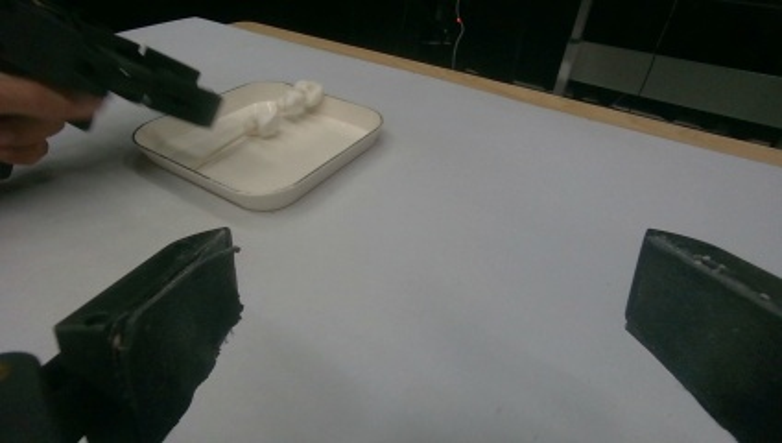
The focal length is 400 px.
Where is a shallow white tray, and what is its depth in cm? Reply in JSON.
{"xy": [262, 170], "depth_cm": 29.2}
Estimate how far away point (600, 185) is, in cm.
30.1
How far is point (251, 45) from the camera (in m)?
0.526
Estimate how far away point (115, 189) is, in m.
0.271
